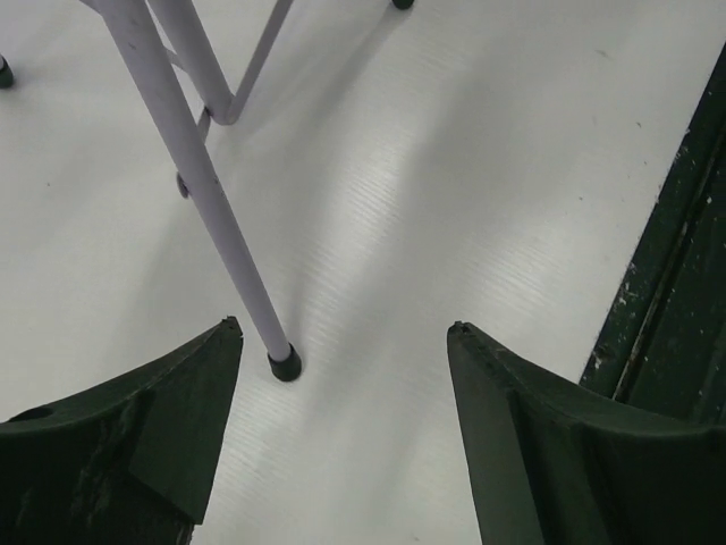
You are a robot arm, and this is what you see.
Looking through the camera, the surface at (296, 185) is about 32.9 cm away.
Straight-line distance, the surface at (42, 386) to the surface at (151, 459): 27.3 cm.
The range from the camera to the surface at (49, 354) is 29.8 cm.
The depth of the surface at (42, 386) exceeds that of the surface at (652, 486) by 24.3 cm.
In this image, the depth of the surface at (329, 412) is roughly 29.8 cm.
The depth of the surface at (151, 459) is 8.7 cm.
Looking through the camera, the surface at (432, 58) is about 35.6 cm away.
